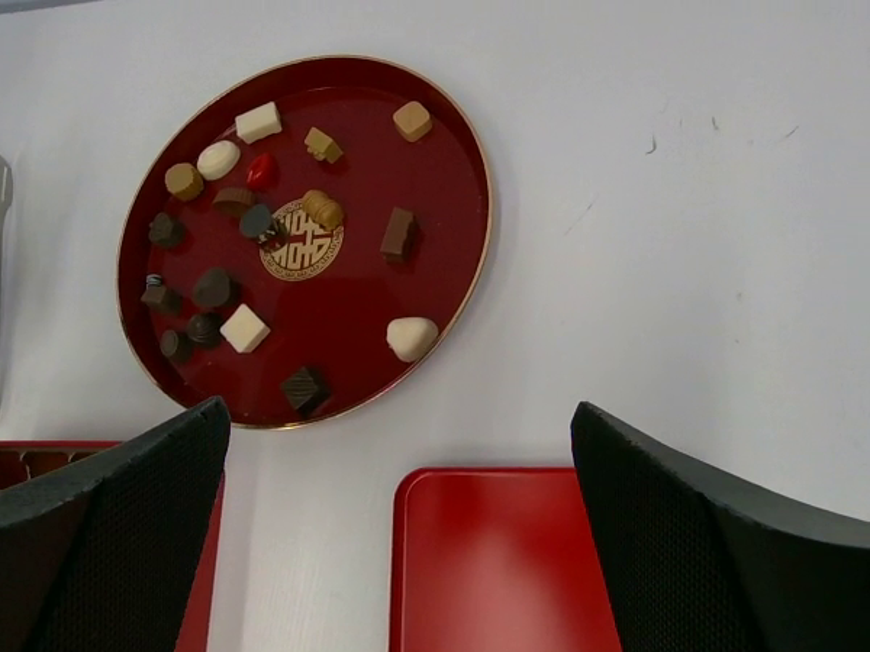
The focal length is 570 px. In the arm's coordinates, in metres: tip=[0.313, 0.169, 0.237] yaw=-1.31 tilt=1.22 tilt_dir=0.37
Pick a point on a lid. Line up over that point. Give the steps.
Lid: at (508, 580)
Spot straight below the gripper: (505, 487)
Offset right in the picture ≈ -0.001 m
Offset up in the picture ≈ -0.054 m
Picture right, in the arm's axes = (cos(yaw), sin(yaw)) = (cos(-1.31), sin(-1.31)) = (0.258, -0.966)
Picture up, in the arm's axes = (-sin(yaw), cos(yaw)) = (0.966, 0.258)
Move = offset right × picture right + offset up × picture up = -0.001 × (0.258, -0.966) + (-0.054) × (0.966, 0.258) = (-0.052, -0.013) m
Goal = tip + move = (0.313, 0.169) + (-0.052, -0.013) = (0.261, 0.156) m
Length of the move = √((-0.052)² + (-0.013)²) = 0.054 m
Lined up to begin with (within 0.02 m)? 0.054 ≥ 0.02, so no
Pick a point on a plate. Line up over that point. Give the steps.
Plate: at (377, 160)
Spot straight below the gripper: (505, 487)
Offset right in the picture ≈ -0.084 m
Offset up in the picture ≈ 0.246 m
Picture right, in the arm's axes = (cos(yaw), sin(yaw)) = (cos(-1.31), sin(-1.31)) = (0.258, -0.966)
Picture up, in the arm's axes = (-sin(yaw), cos(yaw)) = (0.966, 0.258)
Move = offset right × picture right + offset up × picture up = -0.084 × (0.258, -0.966) + 0.246 × (0.966, 0.258) = (0.216, 0.145) m
Goal = tip + move = (0.313, 0.169) + (0.216, 0.145) = (0.529, 0.314) m
Length of the move = √(0.216² + 0.145²) = 0.260 m
Lined up to begin with (within 0.02 m)? 0.260 ≥ 0.02, so no
